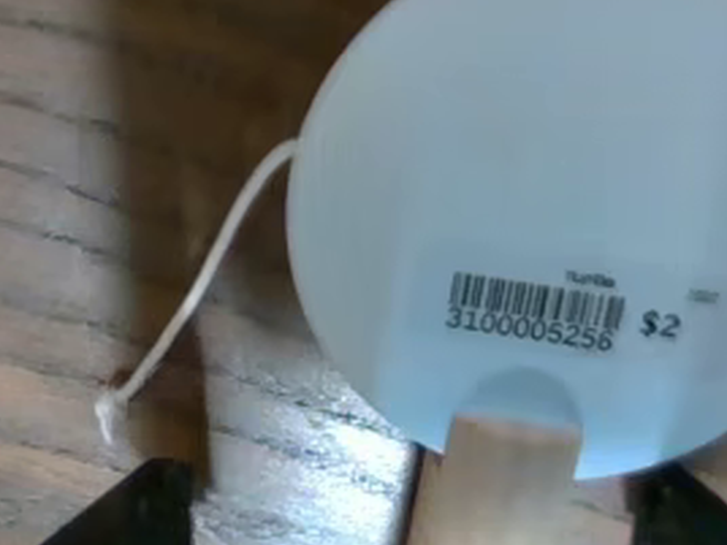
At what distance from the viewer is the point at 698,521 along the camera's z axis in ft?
0.262

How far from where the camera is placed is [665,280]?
73mm

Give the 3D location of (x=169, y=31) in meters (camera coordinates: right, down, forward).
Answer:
(-0.018, -0.022, 0.080)

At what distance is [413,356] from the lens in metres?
0.077

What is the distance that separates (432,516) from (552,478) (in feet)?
0.050

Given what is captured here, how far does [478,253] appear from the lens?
73mm

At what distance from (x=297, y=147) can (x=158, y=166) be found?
0.014 metres

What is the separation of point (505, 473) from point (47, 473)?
5.3 centimetres

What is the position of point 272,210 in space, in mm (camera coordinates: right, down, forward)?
(-9, -6, 87)

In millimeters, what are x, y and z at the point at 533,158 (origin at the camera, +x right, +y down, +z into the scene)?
(14, -9, 69)

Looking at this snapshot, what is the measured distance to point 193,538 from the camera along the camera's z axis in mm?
105

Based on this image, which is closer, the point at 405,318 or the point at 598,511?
the point at 405,318

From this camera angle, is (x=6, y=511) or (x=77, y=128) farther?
(x=6, y=511)

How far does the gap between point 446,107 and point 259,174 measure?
2.4 centimetres

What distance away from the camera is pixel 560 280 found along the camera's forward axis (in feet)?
0.242

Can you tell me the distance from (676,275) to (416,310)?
0.022m

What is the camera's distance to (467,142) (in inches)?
2.74

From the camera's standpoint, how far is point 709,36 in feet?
0.214

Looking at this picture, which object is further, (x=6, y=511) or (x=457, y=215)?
(x=6, y=511)

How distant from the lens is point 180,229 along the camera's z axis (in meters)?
0.088

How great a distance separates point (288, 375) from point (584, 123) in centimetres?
4.4
